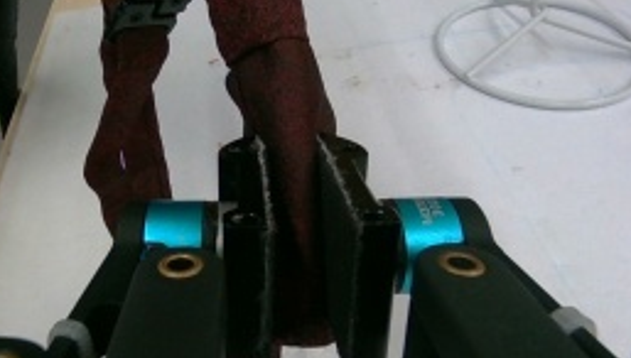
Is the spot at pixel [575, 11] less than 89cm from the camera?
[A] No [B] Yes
B
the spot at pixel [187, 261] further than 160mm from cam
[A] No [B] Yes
A
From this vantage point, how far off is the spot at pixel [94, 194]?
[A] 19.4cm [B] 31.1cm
B
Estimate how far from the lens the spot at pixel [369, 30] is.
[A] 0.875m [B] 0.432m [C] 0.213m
B
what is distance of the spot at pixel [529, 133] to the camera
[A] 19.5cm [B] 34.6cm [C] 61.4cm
B
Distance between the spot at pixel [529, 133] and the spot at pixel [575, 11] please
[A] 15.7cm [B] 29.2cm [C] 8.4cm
A
